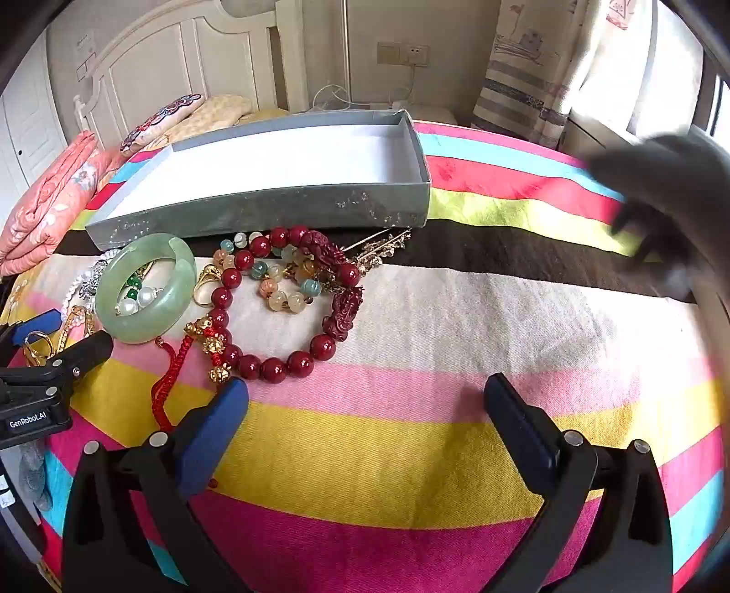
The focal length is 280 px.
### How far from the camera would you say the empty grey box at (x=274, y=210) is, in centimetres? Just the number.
15.4

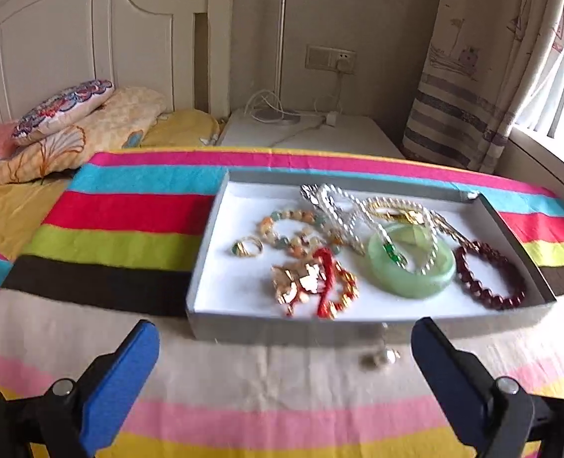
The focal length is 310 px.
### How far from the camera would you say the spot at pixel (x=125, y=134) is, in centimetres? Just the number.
72.6

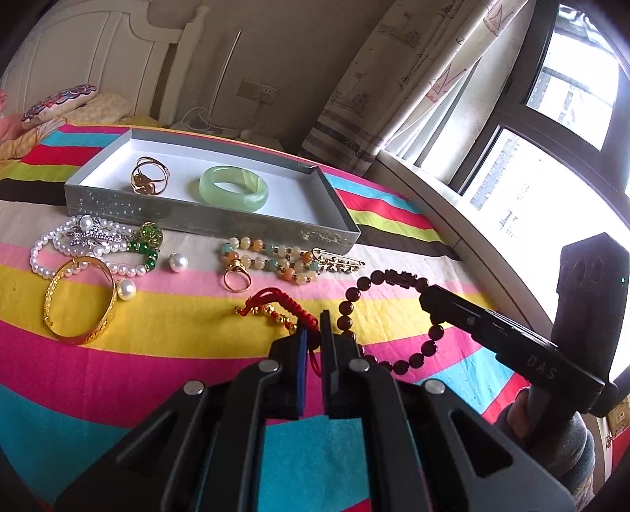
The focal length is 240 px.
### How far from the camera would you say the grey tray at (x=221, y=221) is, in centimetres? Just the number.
18.5

